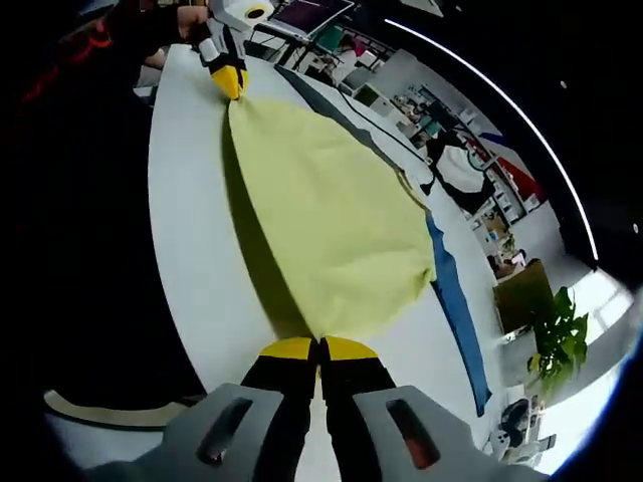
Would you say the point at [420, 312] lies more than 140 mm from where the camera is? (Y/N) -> Y
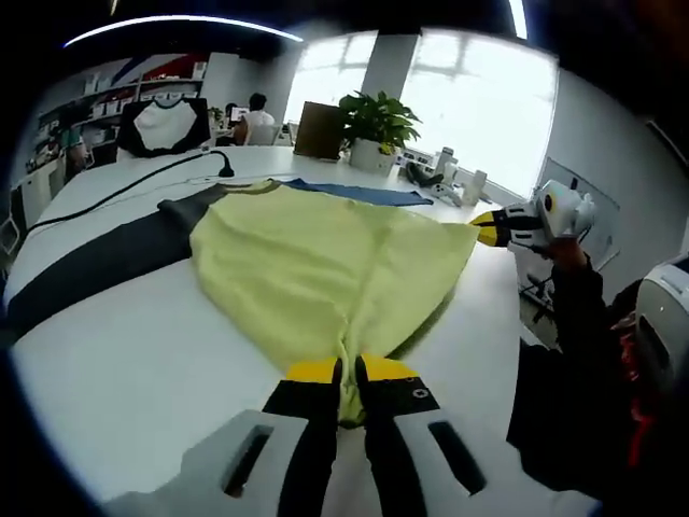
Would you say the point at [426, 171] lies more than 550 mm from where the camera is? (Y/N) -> Y
